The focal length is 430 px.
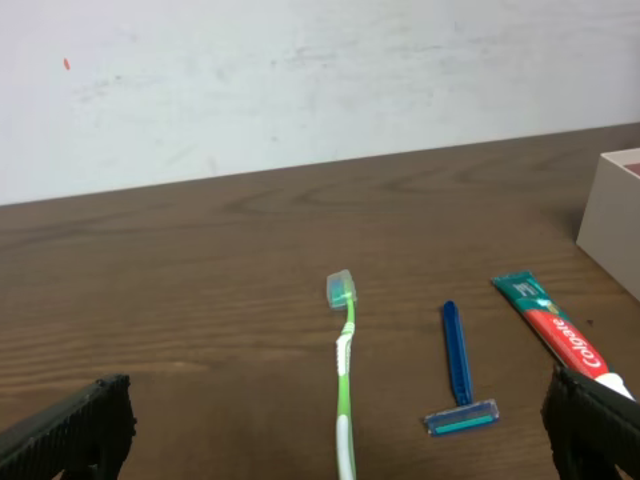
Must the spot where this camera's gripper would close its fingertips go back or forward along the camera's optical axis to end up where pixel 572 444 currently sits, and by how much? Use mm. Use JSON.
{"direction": "back", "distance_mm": 17}

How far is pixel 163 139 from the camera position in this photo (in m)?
0.578

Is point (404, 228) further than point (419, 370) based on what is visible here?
Yes

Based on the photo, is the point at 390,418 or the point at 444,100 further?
the point at 444,100

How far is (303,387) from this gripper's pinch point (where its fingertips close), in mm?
217

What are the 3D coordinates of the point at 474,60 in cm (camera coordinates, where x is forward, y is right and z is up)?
(56.8, 20.5, 23.8)

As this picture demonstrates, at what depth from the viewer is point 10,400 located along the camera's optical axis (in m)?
0.316

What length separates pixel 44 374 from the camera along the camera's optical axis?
0.335 meters

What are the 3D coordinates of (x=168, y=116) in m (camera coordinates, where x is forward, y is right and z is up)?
(0.562, -0.195, 0.159)

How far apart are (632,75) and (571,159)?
183mm

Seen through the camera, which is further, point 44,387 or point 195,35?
point 195,35

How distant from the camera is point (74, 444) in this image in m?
0.081

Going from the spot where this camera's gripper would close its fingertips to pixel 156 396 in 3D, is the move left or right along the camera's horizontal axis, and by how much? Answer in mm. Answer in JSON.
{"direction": "left", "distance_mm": 116}

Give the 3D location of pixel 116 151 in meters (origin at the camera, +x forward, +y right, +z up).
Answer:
(0.578, -0.269, 0.118)

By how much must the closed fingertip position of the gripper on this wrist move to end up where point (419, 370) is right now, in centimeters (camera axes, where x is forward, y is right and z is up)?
(20.8, 6.9, -5.8)

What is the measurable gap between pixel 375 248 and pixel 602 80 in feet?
1.501

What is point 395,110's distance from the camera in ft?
1.948

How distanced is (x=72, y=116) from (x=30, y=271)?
208 millimetres

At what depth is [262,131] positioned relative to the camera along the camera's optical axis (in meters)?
0.588

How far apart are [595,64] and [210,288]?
0.598 metres

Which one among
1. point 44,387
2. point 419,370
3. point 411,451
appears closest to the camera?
point 411,451

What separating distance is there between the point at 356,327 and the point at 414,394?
75mm

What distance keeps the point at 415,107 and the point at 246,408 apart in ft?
1.515

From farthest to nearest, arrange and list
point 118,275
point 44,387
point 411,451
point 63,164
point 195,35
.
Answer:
point 63,164 > point 195,35 > point 118,275 > point 44,387 > point 411,451

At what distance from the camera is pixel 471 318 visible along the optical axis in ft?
1.116

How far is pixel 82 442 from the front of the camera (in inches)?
3.29

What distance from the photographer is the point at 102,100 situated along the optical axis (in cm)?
54.1
